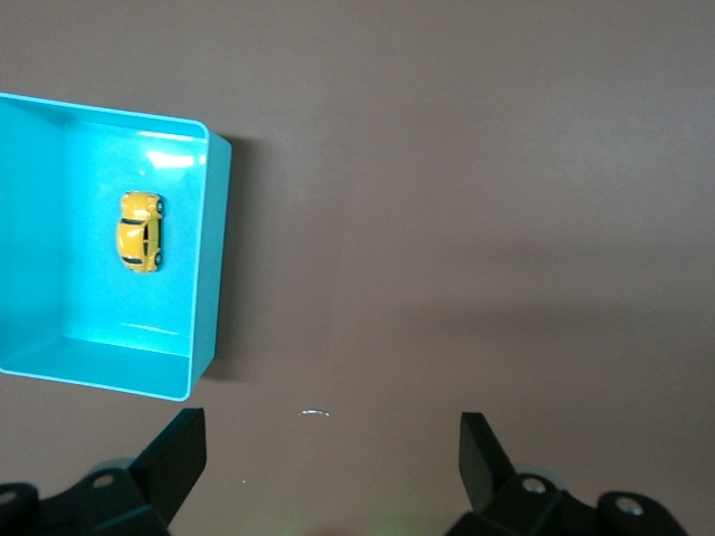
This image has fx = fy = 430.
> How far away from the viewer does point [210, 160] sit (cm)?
47.0 cm
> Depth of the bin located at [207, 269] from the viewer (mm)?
510 mm
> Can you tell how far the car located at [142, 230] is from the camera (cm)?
54.3 cm
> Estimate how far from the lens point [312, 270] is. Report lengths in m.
0.577 m
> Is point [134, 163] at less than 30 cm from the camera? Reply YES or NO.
NO
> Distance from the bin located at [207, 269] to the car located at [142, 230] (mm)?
111 mm
